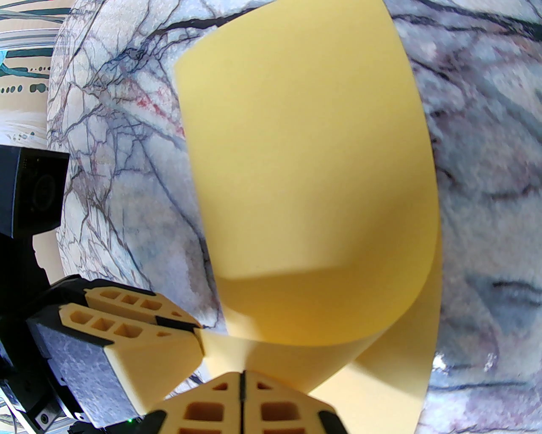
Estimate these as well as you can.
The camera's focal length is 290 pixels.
(1) Give the depth of the spot at pixel [176, 360] relative to the camera. Report lengths in centimetres.
Solution: 10.2 cm
(2) Pick the nearer of the spot at pixel [330, 387] and the spot at pixel [59, 118].
Solution: the spot at pixel [330, 387]
(3) Tell me the distance from the viewpoint to the spot at pixel [208, 286]. Report lengths in centimetres.
Solution: 14.2 cm
(4) Distance, the spot at pixel [266, 250] to the spot at pixel [208, 286] (centimetres)?
Solution: 4.7 cm
